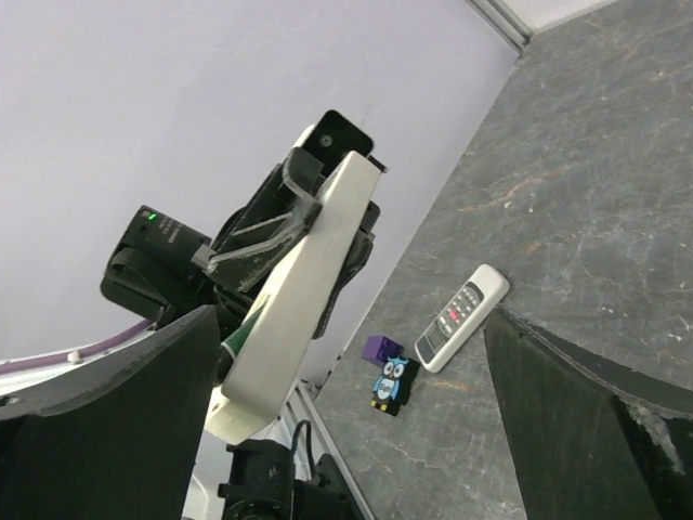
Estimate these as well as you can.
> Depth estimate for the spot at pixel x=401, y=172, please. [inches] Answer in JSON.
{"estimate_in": 32.0}
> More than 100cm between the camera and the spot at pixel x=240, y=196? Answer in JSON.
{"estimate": false}
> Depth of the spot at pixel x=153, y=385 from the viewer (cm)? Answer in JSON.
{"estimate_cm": 10.1}
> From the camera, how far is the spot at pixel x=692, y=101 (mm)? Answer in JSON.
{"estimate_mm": 421}
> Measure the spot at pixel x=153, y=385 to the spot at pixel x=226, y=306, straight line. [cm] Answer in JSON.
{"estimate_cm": 21.9}
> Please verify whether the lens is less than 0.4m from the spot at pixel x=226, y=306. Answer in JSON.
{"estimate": true}
